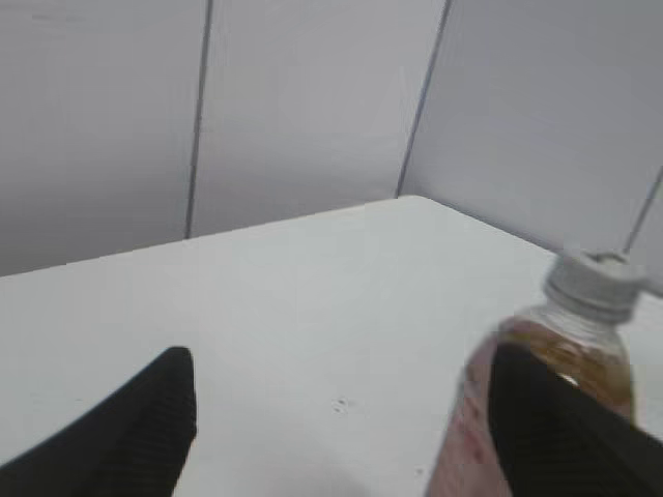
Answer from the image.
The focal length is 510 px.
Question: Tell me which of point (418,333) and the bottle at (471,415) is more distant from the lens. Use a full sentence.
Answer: Checking point (418,333) against the bottle at (471,415), the farther from the camera turns out to be point (418,333).

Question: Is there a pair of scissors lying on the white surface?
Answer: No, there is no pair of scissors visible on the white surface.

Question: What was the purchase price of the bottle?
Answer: The price of the bottle cannot be determined from the photo.

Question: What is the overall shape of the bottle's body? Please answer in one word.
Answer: Cylindrical

